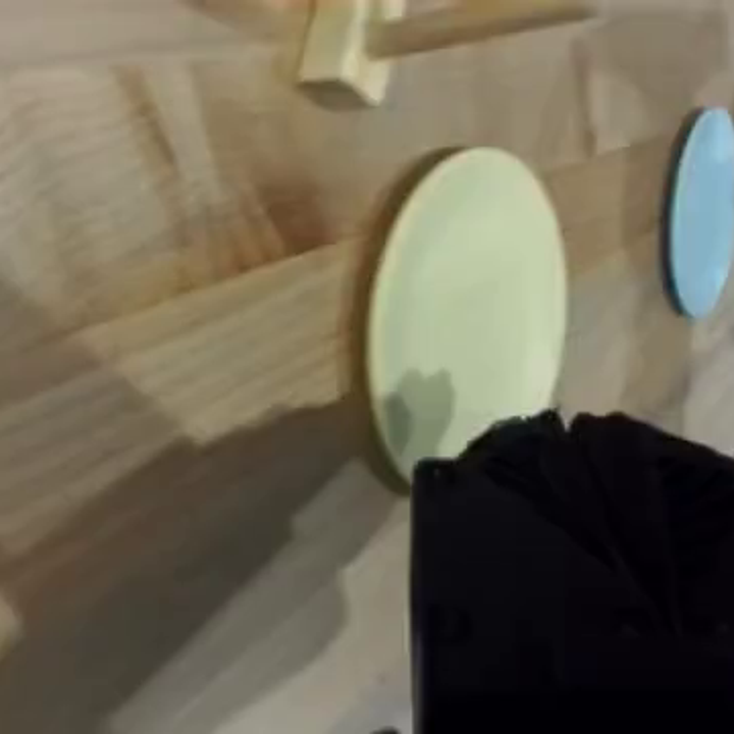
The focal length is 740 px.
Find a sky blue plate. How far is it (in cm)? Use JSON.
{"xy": [704, 211], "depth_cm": 41.7}
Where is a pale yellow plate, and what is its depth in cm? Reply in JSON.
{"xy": [467, 306], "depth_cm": 24.3}
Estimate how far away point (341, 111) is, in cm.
18.8
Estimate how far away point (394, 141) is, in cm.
20.7
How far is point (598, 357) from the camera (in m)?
0.34
